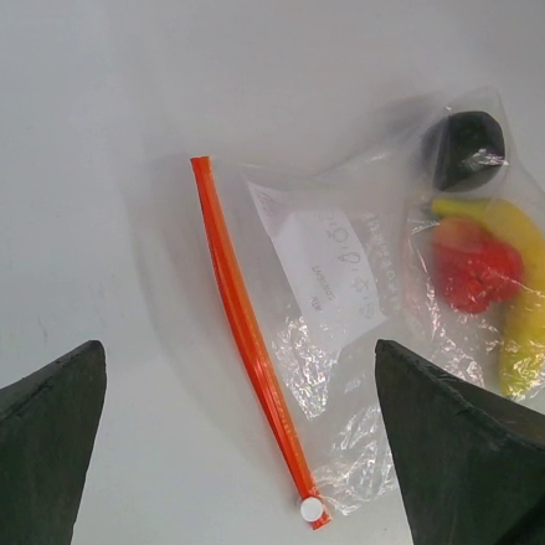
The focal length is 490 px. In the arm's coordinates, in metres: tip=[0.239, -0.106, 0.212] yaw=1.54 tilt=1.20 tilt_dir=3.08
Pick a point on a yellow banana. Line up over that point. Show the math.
Yellow banana: at (529, 292)
Where the gripper would land: (224, 410)
Error right in the image ≈ 0.222 m
Error up in the image ≈ 0.080 m
Image right, in the arm's axes = (cos(yaw), sin(yaw)) = (cos(1.54), sin(1.54)) = (0.031, 1.000)
Image up, in the arm's axes = (-sin(yaw), cos(yaw)) = (-1.000, 0.031)
Move = error right × image right + error up × image up = 0.222 × (0.031, 1.000) + 0.080 × (-1.000, 0.031) = (-0.073, 0.224) m
Target = tip + move = (0.239, -0.106) + (-0.073, 0.224) = (0.166, 0.118) m
Length of the move = √((-0.073)² + 0.224²) = 0.236 m
Lined up before the move (within 0.02 m)? 0.236 ≥ 0.02, so no
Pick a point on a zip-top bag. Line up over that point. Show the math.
Zip-top bag: at (343, 304)
Where the gripper would land: (224, 410)
Error right in the image ≈ 0.071 m
Error up in the image ≈ 0.058 m
Image right, in the arm's axes = (cos(yaw), sin(yaw)) = (cos(1.54), sin(1.54)) = (0.031, 1.000)
Image up, in the arm's axes = (-sin(yaw), cos(yaw)) = (-1.000, 0.031)
Move = error right × image right + error up × image up = 0.071 × (0.031, 1.000) + 0.058 × (-1.000, 0.031) = (-0.056, 0.073) m
Target = tip + move = (0.239, -0.106) + (-0.056, 0.073) = (0.183, -0.033) m
Length of the move = √((-0.056)² + 0.073²) = 0.092 m
Lined up before the move (within 0.02 m)? 0.092 ≥ 0.02, so no
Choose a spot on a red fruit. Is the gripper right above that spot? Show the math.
Red fruit: at (473, 270)
Where the gripper would land: (224, 410)
Error right in the image ≈ 0.175 m
Error up in the image ≈ 0.092 m
Image right, in the arm's axes = (cos(yaw), sin(yaw)) = (cos(1.54), sin(1.54)) = (0.031, 1.000)
Image up, in the arm's axes = (-sin(yaw), cos(yaw)) = (-1.000, 0.031)
Move = error right × image right + error up × image up = 0.175 × (0.031, 1.000) + 0.092 × (-1.000, 0.031) = (-0.087, 0.178) m
Target = tip + move = (0.239, -0.106) + (-0.087, 0.178) = (0.152, 0.072) m
Length of the move = √((-0.087)² + 0.178²) = 0.198 m
Lined up (within 0.02 m)? 0.198 ≥ 0.02, so no
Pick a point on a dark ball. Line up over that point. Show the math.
Dark ball: at (464, 148)
Where the gripper would land: (224, 410)
Error right in the image ≈ 0.176 m
Error up in the image ≈ 0.185 m
Image right, in the arm's axes = (cos(yaw), sin(yaw)) = (cos(1.54), sin(1.54)) = (0.031, 1.000)
Image up, in the arm's axes = (-sin(yaw), cos(yaw)) = (-1.000, 0.031)
Move = error right × image right + error up × image up = 0.176 × (0.031, 1.000) + 0.185 × (-1.000, 0.031) = (-0.180, 0.182) m
Target = tip + move = (0.239, -0.106) + (-0.180, 0.182) = (0.059, 0.076) m
Length of the move = √((-0.180)² + 0.182²) = 0.256 m
Lined up before the move (within 0.02 m)? 0.256 ≥ 0.02, so no
